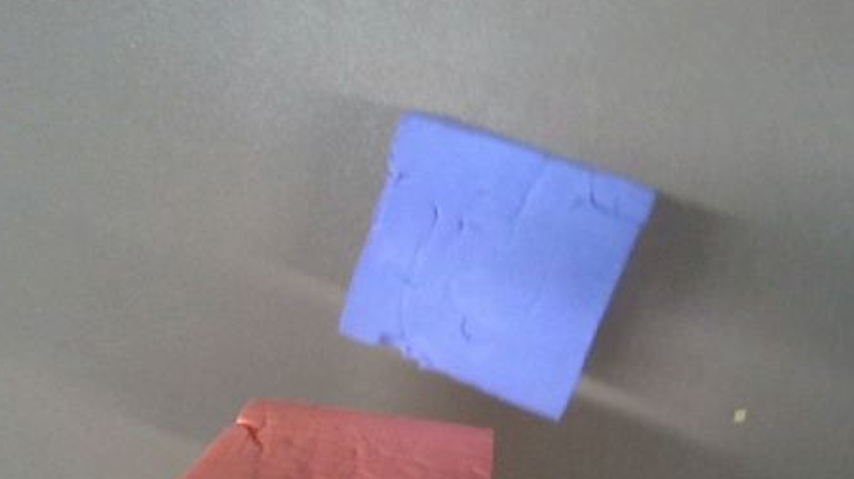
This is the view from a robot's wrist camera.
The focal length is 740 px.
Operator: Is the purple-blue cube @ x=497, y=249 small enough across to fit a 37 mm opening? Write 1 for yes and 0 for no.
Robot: 0
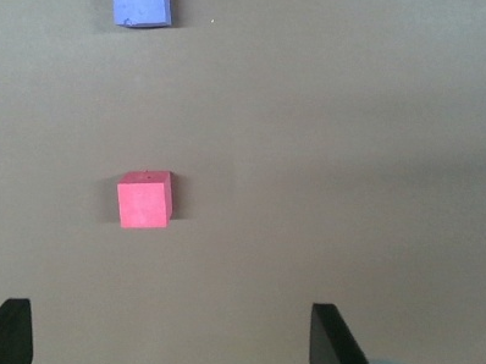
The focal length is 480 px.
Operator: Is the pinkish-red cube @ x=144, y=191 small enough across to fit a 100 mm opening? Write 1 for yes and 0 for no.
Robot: 1
